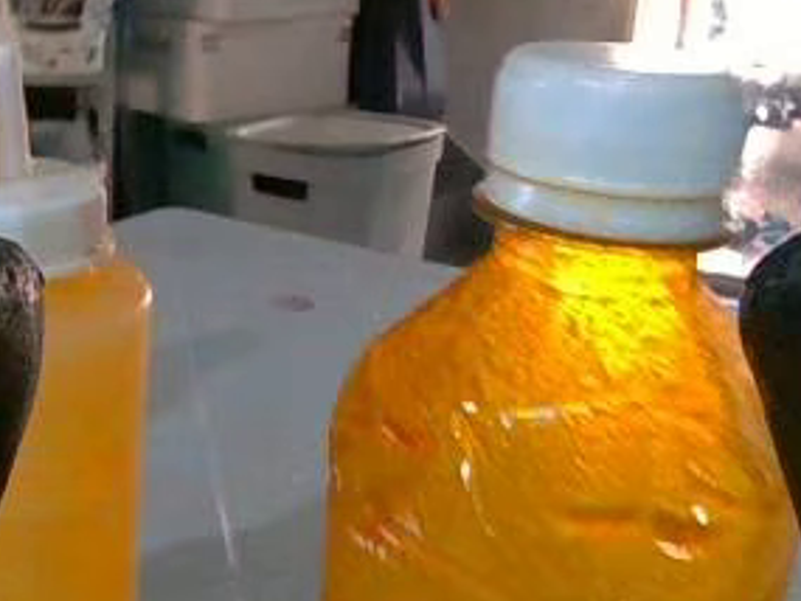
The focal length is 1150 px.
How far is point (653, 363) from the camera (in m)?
0.125
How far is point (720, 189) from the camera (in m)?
0.127
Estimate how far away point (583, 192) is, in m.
0.127
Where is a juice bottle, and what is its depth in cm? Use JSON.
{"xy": [557, 560], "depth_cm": 12.5}
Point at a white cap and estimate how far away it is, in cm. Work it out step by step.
Location: (614, 144)
Endpoints: (492, 124), (738, 158)
Size in pixels = √((738 − 492)² + (158 − 124)²) = 248 px
Actual size ≈ 2.8 cm
Distance from the camera = focal length × actual size / size in pixels = 1150 × 2.8 / 248 = 13.0 cm
